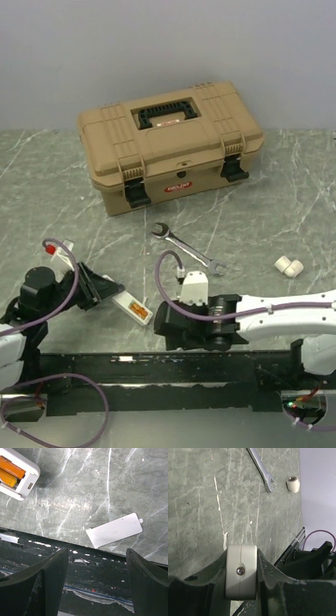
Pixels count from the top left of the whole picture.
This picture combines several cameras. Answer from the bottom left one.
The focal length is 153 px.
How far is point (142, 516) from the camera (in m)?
0.165
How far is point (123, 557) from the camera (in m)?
0.194
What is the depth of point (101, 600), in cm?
21.7
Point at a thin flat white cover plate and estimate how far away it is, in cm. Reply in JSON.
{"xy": [114, 531], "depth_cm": 17.8}
